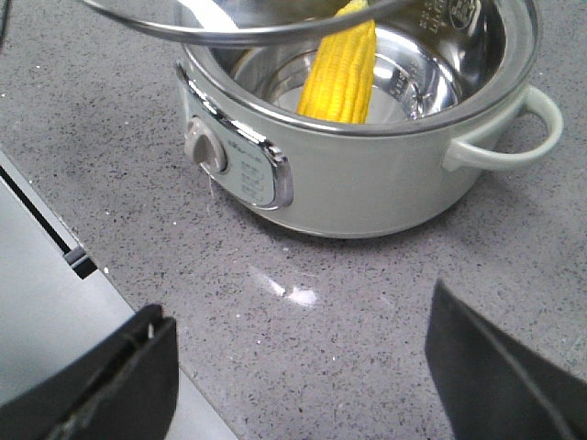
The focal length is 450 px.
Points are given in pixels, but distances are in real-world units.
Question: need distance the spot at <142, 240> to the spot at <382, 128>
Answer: ~0.211 metres

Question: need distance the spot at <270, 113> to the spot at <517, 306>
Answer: ~0.228 metres

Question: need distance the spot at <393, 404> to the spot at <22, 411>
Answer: ~0.264 metres

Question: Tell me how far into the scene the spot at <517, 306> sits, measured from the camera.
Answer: ~0.328 metres

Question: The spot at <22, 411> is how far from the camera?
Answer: ~0.070 metres

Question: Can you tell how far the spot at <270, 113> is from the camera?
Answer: ~0.249 metres

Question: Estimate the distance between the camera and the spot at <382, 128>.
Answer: ~0.238 metres

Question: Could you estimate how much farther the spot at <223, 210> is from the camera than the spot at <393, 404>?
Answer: ~0.078 metres

